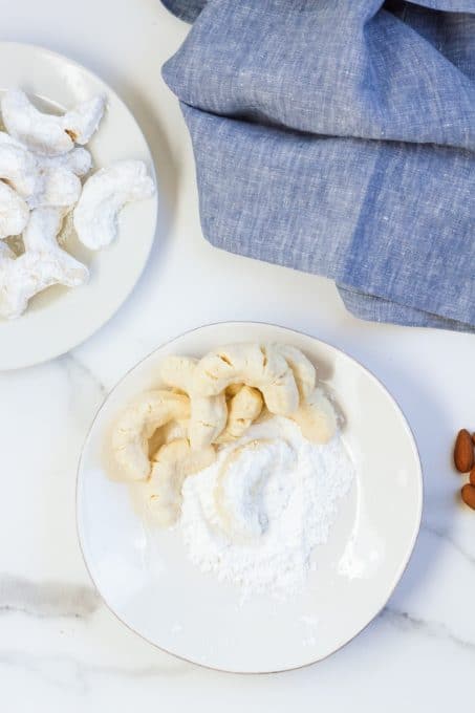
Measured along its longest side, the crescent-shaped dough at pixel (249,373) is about 0.051 metres.
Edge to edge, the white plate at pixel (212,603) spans 0.182 metres.
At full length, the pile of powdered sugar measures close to 0.098 metres.
